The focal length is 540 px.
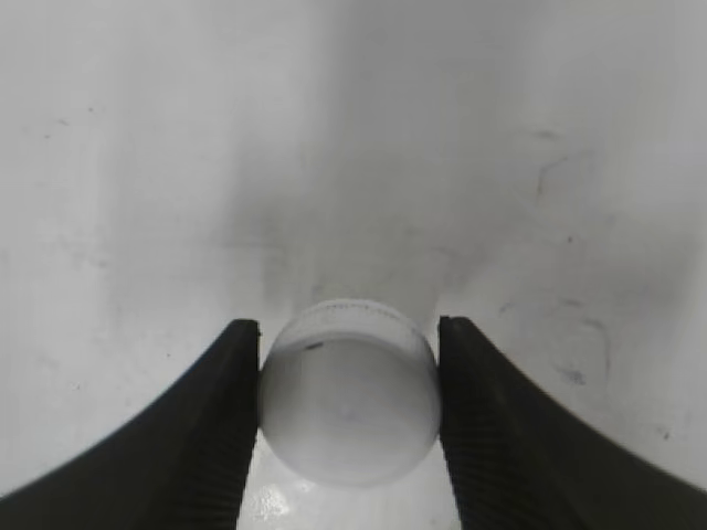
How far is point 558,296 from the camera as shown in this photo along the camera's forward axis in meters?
0.133

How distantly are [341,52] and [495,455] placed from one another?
89 mm

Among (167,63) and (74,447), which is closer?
(167,63)

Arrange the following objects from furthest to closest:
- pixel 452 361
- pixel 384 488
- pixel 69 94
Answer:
pixel 384 488 → pixel 69 94 → pixel 452 361

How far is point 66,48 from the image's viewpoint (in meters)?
0.123

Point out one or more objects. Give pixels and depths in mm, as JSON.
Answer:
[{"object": "cap", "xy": [349, 411], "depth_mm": 107}]

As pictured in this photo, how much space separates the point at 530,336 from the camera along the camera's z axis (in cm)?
13.6

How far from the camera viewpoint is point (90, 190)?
12.9 cm

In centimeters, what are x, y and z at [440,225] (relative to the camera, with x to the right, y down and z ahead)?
(2.0, -0.5, 13.0)

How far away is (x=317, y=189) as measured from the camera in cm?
12.9

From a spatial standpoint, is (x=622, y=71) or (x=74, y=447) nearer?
(x=622, y=71)

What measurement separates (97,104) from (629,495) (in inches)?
4.95

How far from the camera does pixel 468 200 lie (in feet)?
0.423

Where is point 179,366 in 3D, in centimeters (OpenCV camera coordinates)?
(-4.5, 3.1, 13.9)

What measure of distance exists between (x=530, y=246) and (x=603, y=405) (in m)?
0.046

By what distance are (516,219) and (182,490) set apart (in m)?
0.094

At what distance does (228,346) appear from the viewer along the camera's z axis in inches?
4.01

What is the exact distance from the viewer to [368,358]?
105 millimetres
